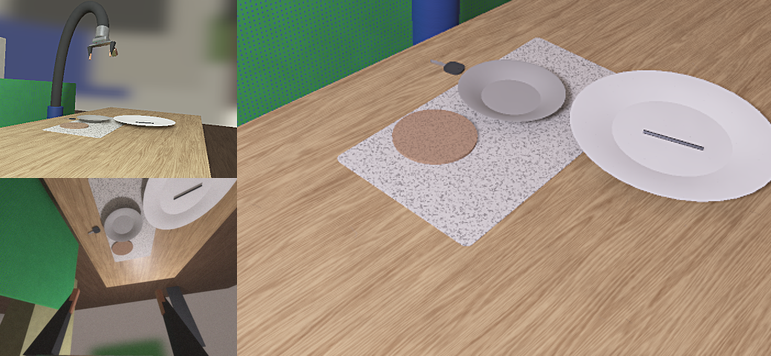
Which is farther from the spot the photo was taken from, the spot at (75,263) or the key at (95,230)?
a. the spot at (75,263)
b. the key at (95,230)
a
Depth order question: does the plate at (123,224) come after the coaster at (122,247) going away from the camera?
a. No
b. Yes
a
How far is the key at (95,230) away from the plate at (123,224)?
a. 70 millimetres
b. 111 millimetres
b
How far does the spot at (69,286) lie from the point of view of this shot?
a. 906 millimetres
b. 3147 millimetres
c. 1689 millimetres
d. 486 millimetres
a
How far away from the viewer does the spot at (208,201) sit?
a. 718 millimetres
b. 337 millimetres
c. 1528 millimetres
b
If I'm looking through this camera, how far away is the spot at (21,229)?
a. 313 millimetres
b. 188 millimetres
c. 113 millimetres
d. 520 millimetres
d
From the camera, how far is the spot at (191,201)?
a. 337 millimetres
b. 1292 millimetres
c. 825 millimetres
d. 527 millimetres
a
The spot at (173,253) or the spot at (80,207), farther from camera?
a. the spot at (173,253)
b. the spot at (80,207)
a
